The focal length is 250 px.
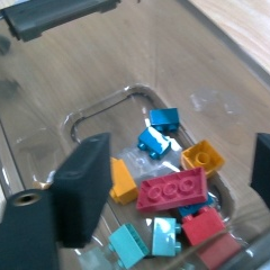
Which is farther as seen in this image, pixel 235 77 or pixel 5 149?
pixel 235 77

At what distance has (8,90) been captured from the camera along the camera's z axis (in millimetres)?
205

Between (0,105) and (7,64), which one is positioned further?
(7,64)

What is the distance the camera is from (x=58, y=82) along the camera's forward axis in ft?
0.90

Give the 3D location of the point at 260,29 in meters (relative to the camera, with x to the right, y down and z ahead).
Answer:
(0.188, -0.158, 0.345)

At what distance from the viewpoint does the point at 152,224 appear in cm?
21.7

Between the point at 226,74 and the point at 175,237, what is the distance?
0.464ft

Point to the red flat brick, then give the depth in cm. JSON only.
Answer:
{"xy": [172, 189], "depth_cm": 21.8}

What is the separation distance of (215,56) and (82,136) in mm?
172

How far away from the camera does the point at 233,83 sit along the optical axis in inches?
6.89

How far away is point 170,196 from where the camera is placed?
0.697 ft

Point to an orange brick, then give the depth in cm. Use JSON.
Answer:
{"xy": [201, 156], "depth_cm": 23.8}

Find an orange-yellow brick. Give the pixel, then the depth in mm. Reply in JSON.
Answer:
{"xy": [122, 181], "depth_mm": 235}

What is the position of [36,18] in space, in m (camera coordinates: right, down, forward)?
(-0.082, -0.098, 0.215)

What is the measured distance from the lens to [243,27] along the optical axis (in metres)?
0.35

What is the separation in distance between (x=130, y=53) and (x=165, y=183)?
0.15 m

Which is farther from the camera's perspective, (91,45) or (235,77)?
(91,45)

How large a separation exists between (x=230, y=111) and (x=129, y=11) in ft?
0.44

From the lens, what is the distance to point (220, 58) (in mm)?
173

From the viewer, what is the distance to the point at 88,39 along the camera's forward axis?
0.822 feet
